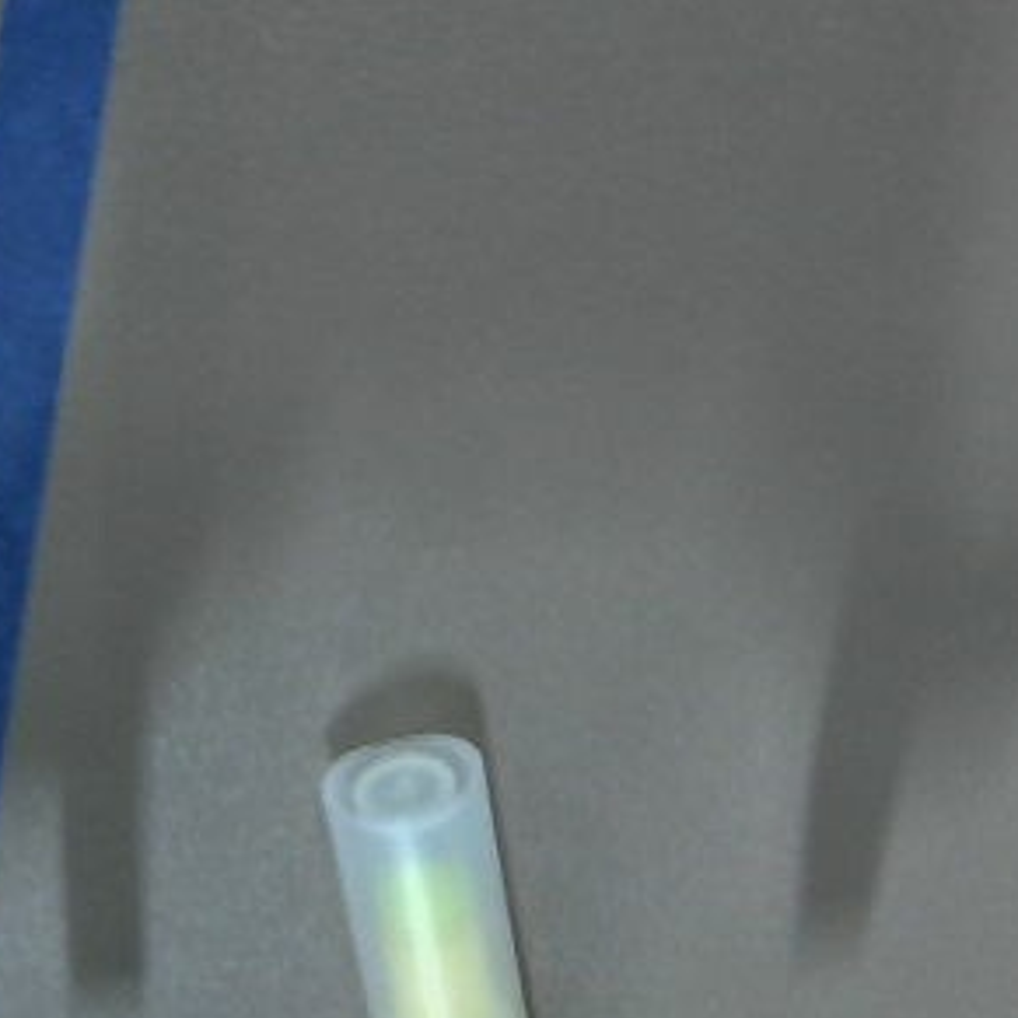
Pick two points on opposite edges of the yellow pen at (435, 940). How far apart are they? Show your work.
True size ≈ 1.6 cm
Endpoints: (356, 954), (511, 927)
Size in the image = √((511 - 356)² + (954 - 927)²) = 157 px
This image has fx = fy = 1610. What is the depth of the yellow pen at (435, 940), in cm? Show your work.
Distance = focal length × true size / size in the image = 1610 × 1.6 / 157 = 16.4 cm
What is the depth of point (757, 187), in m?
0.149
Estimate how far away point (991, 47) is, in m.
0.147
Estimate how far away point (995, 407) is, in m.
0.157
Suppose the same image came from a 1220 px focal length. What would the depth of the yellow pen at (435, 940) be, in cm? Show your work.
Distance = focal length × true size / size in the image = 1220 × 1.6 / 157 = 12.4 cm
